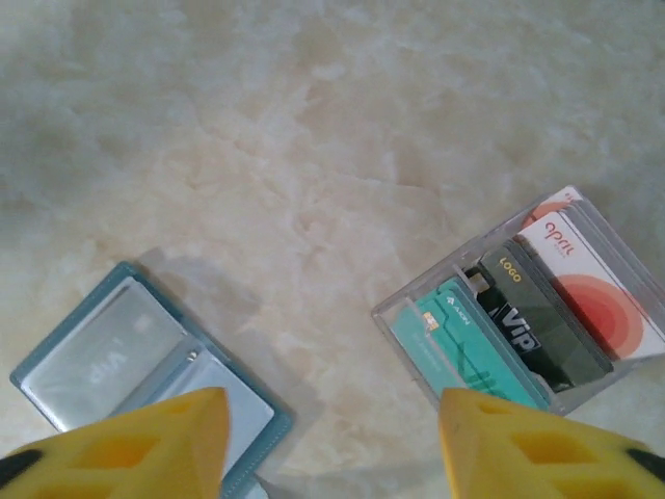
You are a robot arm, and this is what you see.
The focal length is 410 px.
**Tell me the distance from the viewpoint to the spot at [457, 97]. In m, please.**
around 0.312 m

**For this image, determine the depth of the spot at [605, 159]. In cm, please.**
around 30.3 cm

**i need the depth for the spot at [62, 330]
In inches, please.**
around 10.5 in

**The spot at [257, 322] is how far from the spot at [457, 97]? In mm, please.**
around 225 mm

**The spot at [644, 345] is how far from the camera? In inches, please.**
around 8.0 in

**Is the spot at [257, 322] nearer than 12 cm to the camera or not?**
no

